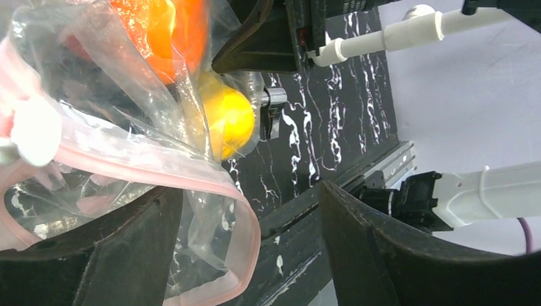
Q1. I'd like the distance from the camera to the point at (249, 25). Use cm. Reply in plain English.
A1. Roughly 24.2 cm from the viewpoint.

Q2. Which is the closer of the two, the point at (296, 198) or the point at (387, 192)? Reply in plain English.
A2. Should be the point at (296, 198).

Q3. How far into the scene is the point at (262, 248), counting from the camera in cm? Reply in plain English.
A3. That's 40.3 cm.

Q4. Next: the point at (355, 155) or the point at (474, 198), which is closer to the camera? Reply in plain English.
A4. The point at (474, 198) is closest.

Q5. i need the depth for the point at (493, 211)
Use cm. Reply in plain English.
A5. 40.7 cm or so.

